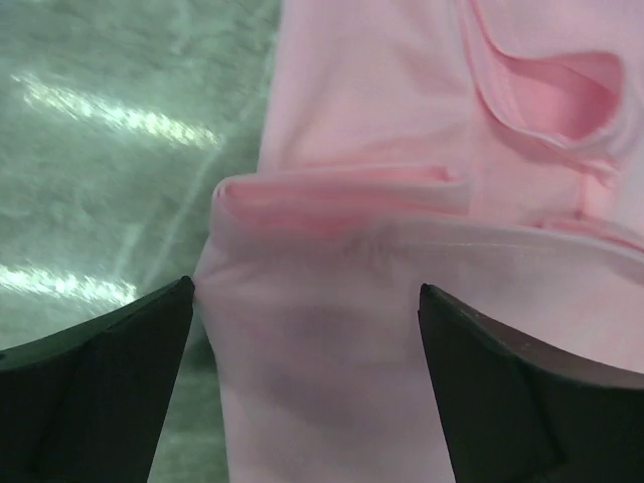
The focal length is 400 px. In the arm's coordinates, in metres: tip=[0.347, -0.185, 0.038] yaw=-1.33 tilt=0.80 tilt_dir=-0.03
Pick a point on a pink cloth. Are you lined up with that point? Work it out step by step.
Pink cloth: pixel (453, 146)
Going straight down, the gripper lands at: (294, 280)
Offset right in the picture ≈ 0.073 m
Offset up in the picture ≈ 0.059 m
Picture right, in the arm's axes = (cos(yaw), sin(yaw)) = (cos(-1.33), sin(-1.33)) = (0.238, -0.971)
Picture up, in the arm's axes = (-sin(yaw), cos(yaw)) = (0.971, 0.238)
Move = offset right × picture right + offset up × picture up = 0.073 × (0.238, -0.971) + 0.059 × (0.971, 0.238) = (0.075, -0.057) m
Target = tip + move = (0.347, -0.185) + (0.075, -0.057) = (0.422, -0.242) m
Length of the move = √(0.075² + (-0.057)²) = 0.094 m
Lined up (within 0.02 m)? 0.094 ≥ 0.02, so no
